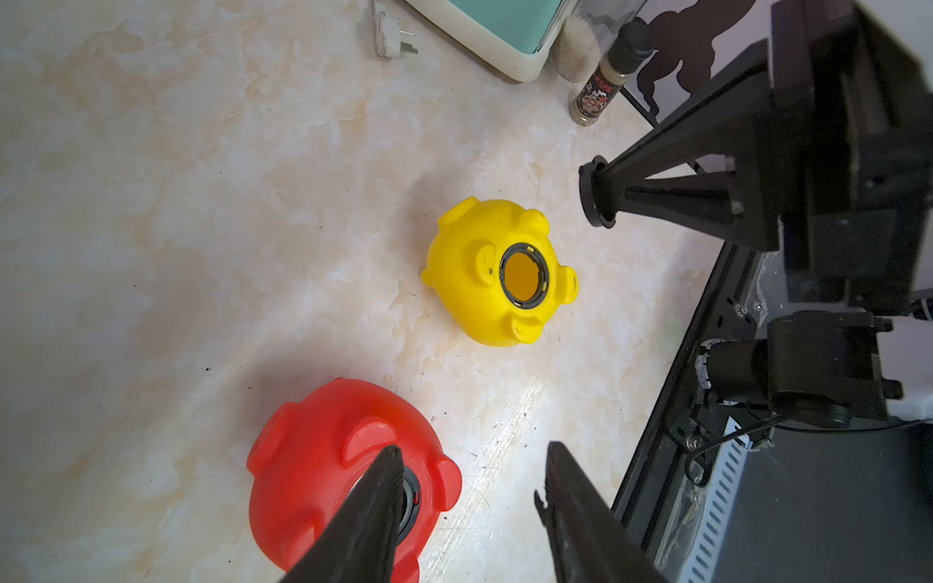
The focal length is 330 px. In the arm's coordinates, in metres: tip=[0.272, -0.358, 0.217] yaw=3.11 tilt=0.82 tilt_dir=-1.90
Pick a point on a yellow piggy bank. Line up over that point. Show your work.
Yellow piggy bank: pixel (493, 272)
Spot straight below the gripper: (413, 424)
Gap right in the picture ≈ 0.050 m
Gap up in the picture ≈ 0.093 m
Picture right, in the arm's axes = (cos(yaw), sin(yaw)) = (cos(3.11), sin(3.11)) = (-1.000, 0.032)
Picture up, in the arm's axes = (-sin(yaw), cos(yaw)) = (-0.032, -1.000)
Move = gap right × picture right + gap up × picture up = 0.050 × (-1.000, 0.032) + 0.093 × (-0.032, -1.000) = (-0.053, -0.091) m
Target = tip + move = (0.272, -0.358) + (-0.053, -0.091) = (0.219, -0.449) m
Distance to move = √((-0.053)² + (-0.091)²) = 0.105 m
Lined up before moving (within 0.02 m)? 0.105 ≥ 0.02, so no
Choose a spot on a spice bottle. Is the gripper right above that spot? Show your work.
Spice bottle: pixel (633, 45)
Spot straight below the gripper: (413, 424)
Gap right in the picture ≈ 0.204 m
Gap up in the picture ≈ 0.331 m
Picture right, in the arm's axes = (cos(yaw), sin(yaw)) = (cos(3.11), sin(3.11)) = (-1.000, 0.032)
Picture up, in the arm's axes = (-sin(yaw), cos(yaw)) = (-0.032, -1.000)
Move = gap right × picture right + gap up × picture up = 0.204 × (-1.000, 0.032) + 0.331 × (-0.032, -1.000) = (-0.215, -0.324) m
Target = tip + move = (0.272, -0.358) + (-0.215, -0.324) = (0.057, -0.682) m
Distance to move = √((-0.215)² + (-0.324)²) = 0.389 m
Lined up (within 0.02 m)? 0.389 ≥ 0.02, so no
